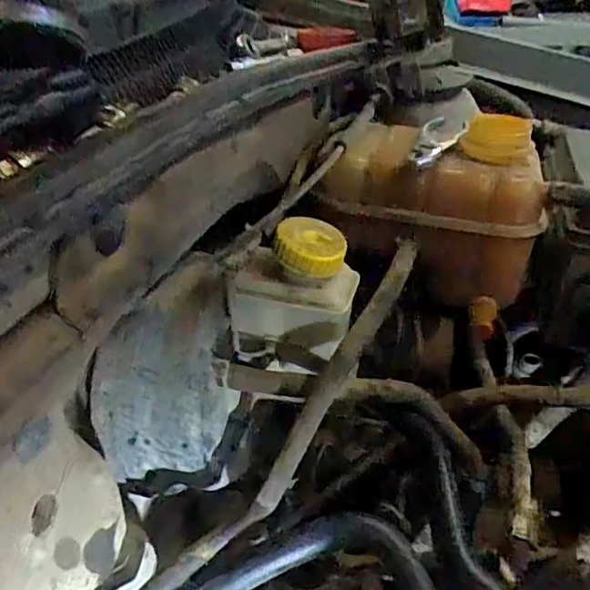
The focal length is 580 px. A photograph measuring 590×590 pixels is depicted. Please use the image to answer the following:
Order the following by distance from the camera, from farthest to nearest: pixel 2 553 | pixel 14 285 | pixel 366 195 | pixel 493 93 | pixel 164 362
pixel 493 93
pixel 366 195
pixel 164 362
pixel 2 553
pixel 14 285

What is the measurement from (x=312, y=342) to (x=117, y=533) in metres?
0.195

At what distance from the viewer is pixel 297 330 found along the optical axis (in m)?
0.429

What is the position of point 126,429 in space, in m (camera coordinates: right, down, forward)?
(-0.127, 0.101, 0.433)

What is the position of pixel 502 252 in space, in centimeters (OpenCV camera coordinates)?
(17.2, -3.5, 48.0)

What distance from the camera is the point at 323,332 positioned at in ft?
1.386

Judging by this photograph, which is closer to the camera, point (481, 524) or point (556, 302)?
point (481, 524)

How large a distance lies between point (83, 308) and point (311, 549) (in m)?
0.226

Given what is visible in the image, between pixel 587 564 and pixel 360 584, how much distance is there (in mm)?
174

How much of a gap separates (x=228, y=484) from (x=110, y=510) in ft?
0.412

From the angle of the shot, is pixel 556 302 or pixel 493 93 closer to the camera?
pixel 556 302

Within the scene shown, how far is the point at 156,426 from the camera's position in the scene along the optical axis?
43.2 cm

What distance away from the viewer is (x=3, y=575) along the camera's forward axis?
0.331 m

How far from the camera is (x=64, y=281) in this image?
0.879ft

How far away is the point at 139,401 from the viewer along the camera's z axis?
424 millimetres

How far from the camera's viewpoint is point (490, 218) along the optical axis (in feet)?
1.559

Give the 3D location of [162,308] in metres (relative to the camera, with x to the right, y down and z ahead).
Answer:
(-0.098, 0.010, 0.429)

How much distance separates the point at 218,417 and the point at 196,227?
15.4cm

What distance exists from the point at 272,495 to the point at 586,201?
33.0 cm

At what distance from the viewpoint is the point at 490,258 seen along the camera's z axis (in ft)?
1.592

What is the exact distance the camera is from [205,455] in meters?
0.446

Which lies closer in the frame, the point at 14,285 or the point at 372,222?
the point at 14,285

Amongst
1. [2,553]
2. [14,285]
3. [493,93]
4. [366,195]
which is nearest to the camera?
[14,285]
